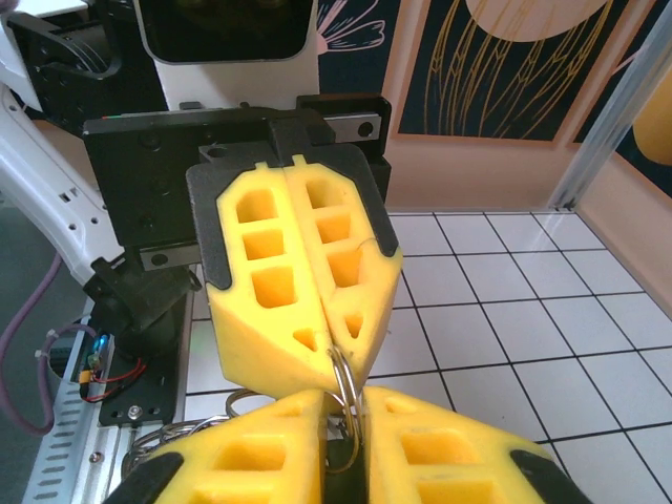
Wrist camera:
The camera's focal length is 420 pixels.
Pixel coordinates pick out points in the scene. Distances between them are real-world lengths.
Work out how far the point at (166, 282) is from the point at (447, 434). Measured point to point, the point at (166, 282) and the point at (447, 434) are 38.4cm apart.
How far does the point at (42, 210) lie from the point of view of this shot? The camera sees the point at (42, 210) at a depth of 35.2cm.
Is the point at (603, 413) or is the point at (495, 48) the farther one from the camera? For the point at (603, 413) versus the point at (495, 48), the deeper object is the point at (495, 48).
